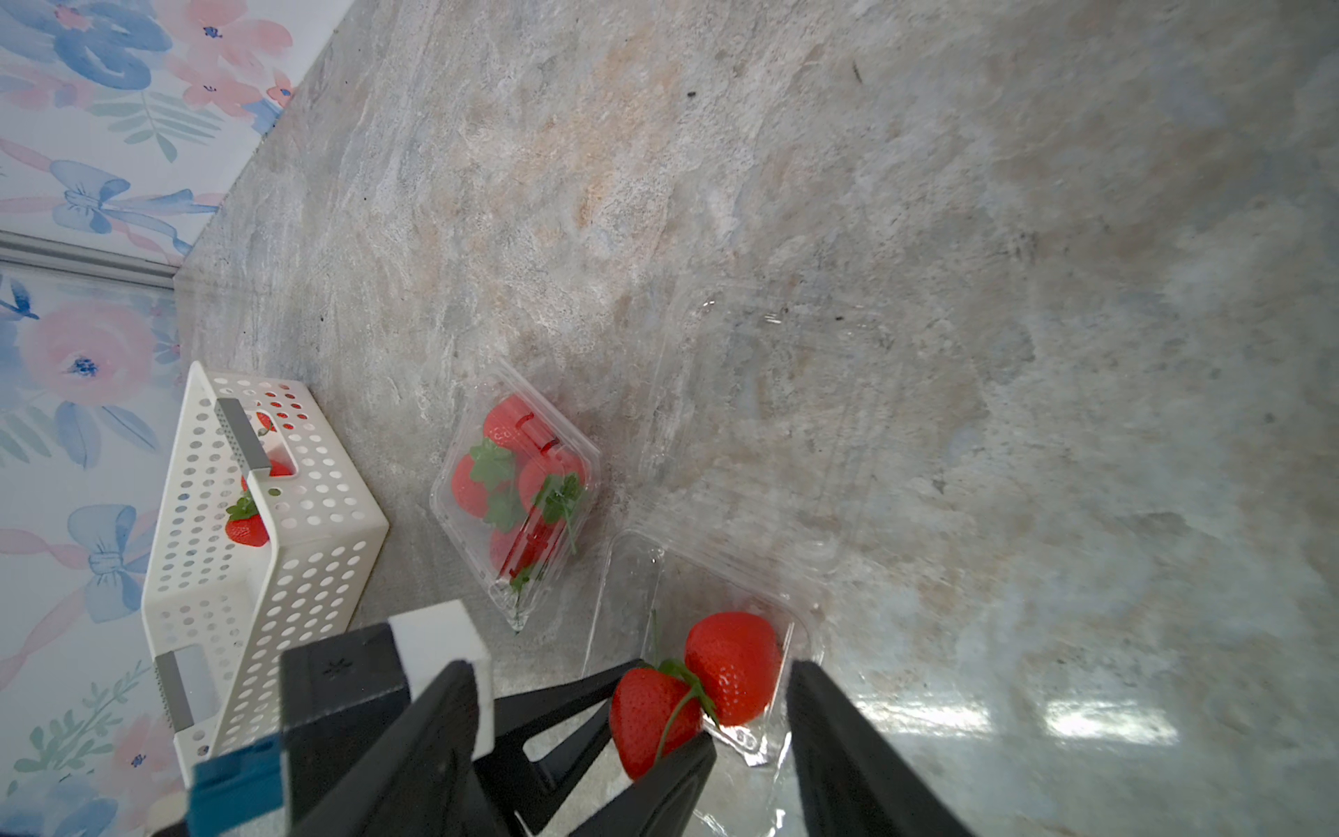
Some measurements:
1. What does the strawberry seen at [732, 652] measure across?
3.6 centimetres
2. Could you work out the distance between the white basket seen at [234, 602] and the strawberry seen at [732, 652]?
59.6 centimetres
